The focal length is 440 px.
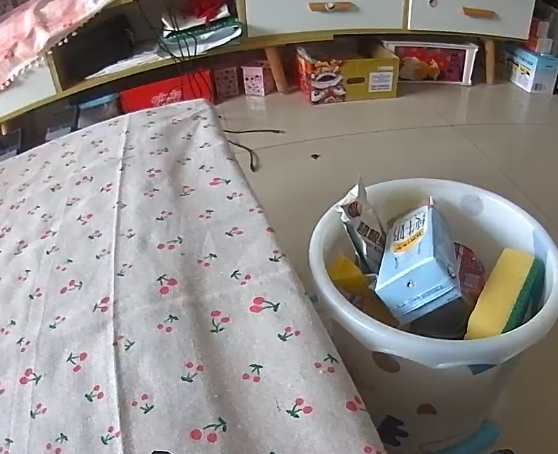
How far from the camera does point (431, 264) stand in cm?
26.1

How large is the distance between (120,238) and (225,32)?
38.15 inches

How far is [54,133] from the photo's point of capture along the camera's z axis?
43.91 inches

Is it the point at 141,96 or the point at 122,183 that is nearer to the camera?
the point at 122,183

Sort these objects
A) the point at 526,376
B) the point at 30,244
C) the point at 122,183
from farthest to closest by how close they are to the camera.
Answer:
the point at 526,376 → the point at 122,183 → the point at 30,244

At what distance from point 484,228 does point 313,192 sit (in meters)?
0.567

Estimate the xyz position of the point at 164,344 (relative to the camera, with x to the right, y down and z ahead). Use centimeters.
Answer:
(-6.6, 6.4, 23.8)

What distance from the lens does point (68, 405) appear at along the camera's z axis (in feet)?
0.695

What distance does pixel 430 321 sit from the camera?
28.5 cm

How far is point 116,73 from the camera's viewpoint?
44.94 inches

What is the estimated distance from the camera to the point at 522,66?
4.597 ft

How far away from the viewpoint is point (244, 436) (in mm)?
193

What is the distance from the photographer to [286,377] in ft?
0.715

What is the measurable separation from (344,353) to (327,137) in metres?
0.869

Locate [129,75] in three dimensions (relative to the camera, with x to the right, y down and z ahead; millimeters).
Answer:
(-429, -452, 1164)

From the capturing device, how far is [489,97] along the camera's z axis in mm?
1322

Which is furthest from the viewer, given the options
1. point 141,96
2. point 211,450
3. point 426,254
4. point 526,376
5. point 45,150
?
point 141,96

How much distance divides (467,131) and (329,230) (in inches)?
37.62

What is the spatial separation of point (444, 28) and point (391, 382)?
4.253 ft

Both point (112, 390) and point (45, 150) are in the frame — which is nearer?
point (112, 390)

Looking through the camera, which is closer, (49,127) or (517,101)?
(49,127)

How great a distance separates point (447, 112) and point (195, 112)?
946mm

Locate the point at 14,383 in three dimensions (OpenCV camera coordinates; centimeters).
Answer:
(-17.0, 8.5, 22.8)
